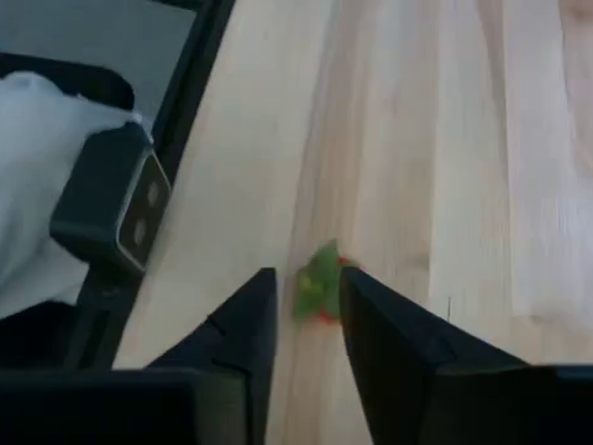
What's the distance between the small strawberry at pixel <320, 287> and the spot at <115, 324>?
In the real scene, the small strawberry at pixel <320, 287> and the spot at <115, 324> are separated by 3.8 inches, point to point.
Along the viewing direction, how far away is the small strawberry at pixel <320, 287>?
In this image, the depth of the small strawberry at pixel <320, 287> is roughly 7.8 inches.
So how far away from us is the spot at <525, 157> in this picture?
Along the camera's viewing axis, the spot at <525, 157> is 9.9 inches out.
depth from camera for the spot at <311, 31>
Relative to the camera, the spot at <311, 31> sits at a depth of 10.2 inches.
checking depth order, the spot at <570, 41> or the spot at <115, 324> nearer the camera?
From the camera's viewpoint, the closer of the spot at <570, 41> and the spot at <115, 324> is the spot at <115, 324>.
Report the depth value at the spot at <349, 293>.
The spot at <349, 293> lies at roughly 3.8 inches from the camera.
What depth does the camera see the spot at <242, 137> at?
The estimated depth of the spot at <242, 137> from the camera is 8.8 inches.
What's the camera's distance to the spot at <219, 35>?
The spot at <219, 35> is at a depth of 9.6 inches.
